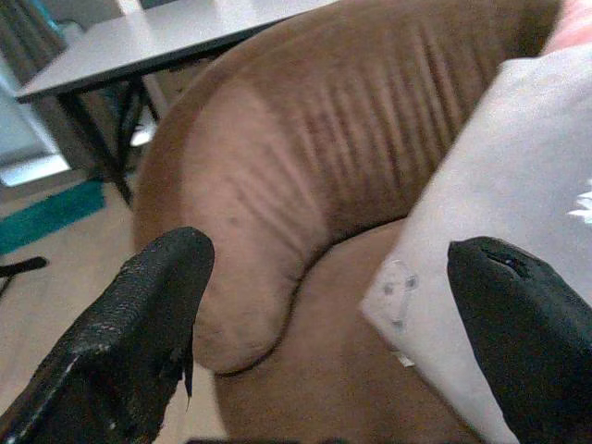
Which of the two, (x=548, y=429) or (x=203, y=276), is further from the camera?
(x=203, y=276)

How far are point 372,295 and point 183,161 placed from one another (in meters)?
0.315

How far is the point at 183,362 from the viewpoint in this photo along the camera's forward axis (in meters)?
0.082

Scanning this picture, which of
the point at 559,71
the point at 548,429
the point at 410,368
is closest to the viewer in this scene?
the point at 548,429

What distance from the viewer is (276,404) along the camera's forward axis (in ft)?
1.718

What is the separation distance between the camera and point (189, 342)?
0.285 feet

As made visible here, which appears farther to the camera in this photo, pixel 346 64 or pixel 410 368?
pixel 346 64

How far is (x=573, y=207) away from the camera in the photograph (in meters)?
0.325

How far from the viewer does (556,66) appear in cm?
41.0

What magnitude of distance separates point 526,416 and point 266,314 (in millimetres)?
498

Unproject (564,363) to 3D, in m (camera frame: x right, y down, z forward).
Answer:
(0.044, 0.024, 0.063)

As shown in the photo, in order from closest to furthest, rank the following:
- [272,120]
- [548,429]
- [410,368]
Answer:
[548,429] < [410,368] < [272,120]

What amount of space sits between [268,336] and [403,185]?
1.191 feet

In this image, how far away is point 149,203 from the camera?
49.2 cm

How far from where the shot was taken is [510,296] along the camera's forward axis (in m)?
0.075

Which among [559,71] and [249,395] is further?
[249,395]

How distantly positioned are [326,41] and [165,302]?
0.641 meters

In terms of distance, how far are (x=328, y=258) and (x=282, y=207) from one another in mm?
158

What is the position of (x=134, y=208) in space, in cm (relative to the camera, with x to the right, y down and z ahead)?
(-22.4, -1.7, 50.4)

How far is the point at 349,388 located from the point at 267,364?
13.3 centimetres

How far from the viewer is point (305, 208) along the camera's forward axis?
25.53 inches

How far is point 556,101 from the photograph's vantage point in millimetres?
369

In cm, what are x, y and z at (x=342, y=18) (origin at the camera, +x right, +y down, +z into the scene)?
(6.9, -34.3, 63.5)
